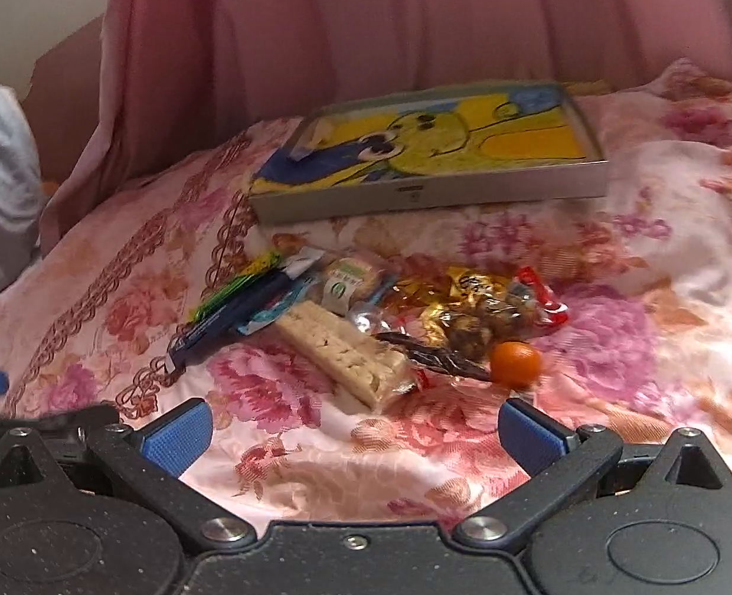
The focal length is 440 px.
Of the two, the fruit located at (515, 360) and the surface at (344, 67), the one nearest the camera is the fruit located at (515, 360).
Taking depth into account, the fruit located at (515, 360) and the surface at (682, 82) are 46 centimeters apart.
In terms of distance to the camera, between the surface at (29, 512) and the surface at (129, 306) the larger belongs to the surface at (129, 306).
The estimated depth of the surface at (682, 82) from the camera is 41 centimeters.
Looking at the surface at (88, 241) and the surface at (507, 395), the camera sits closer to the surface at (507, 395).
The camera is separated from the surface at (407, 446) by 26 centimeters.
The distance of the surface at (407, 446) from the surface at (129, 306) is about 34 centimeters.
